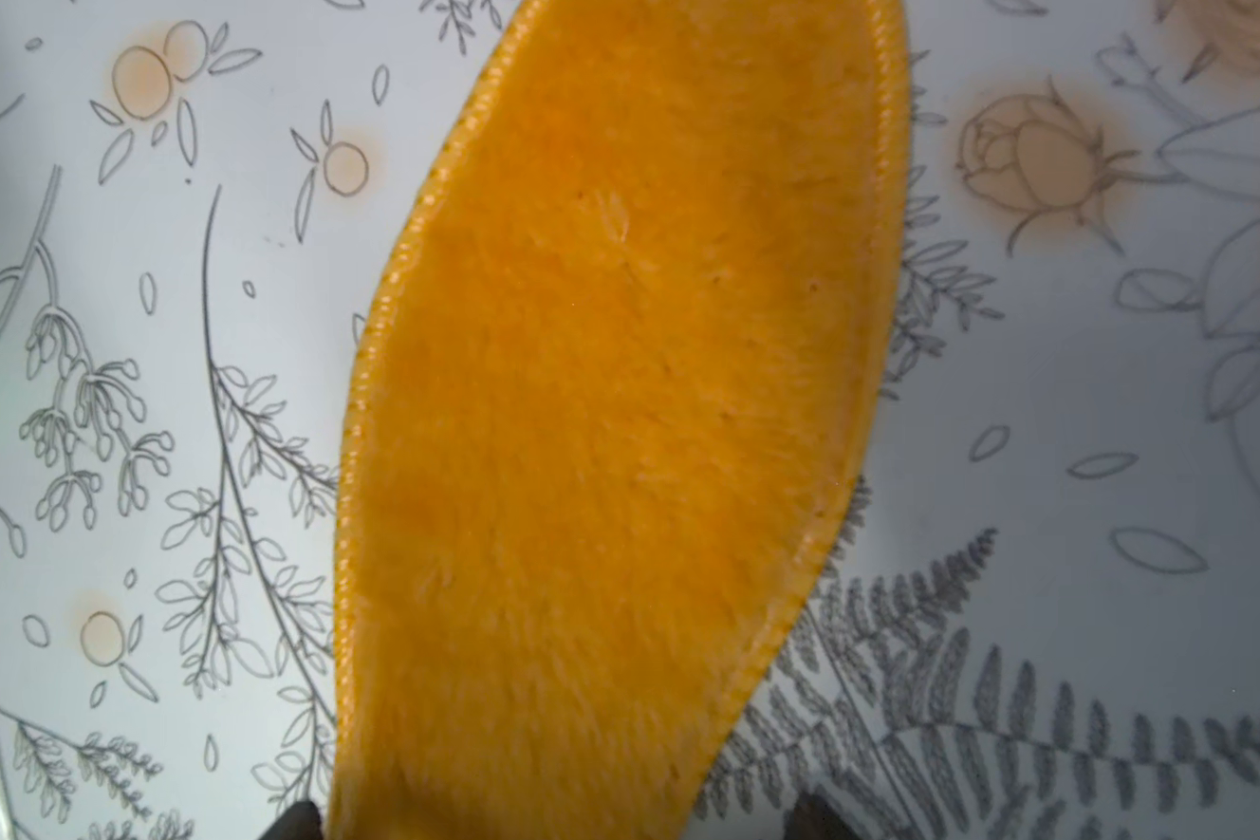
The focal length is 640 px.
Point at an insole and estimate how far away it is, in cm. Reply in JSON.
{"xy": [625, 342], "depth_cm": 9.6}
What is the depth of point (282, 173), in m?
0.109
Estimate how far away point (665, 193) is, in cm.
9.5
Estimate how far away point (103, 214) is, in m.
0.114
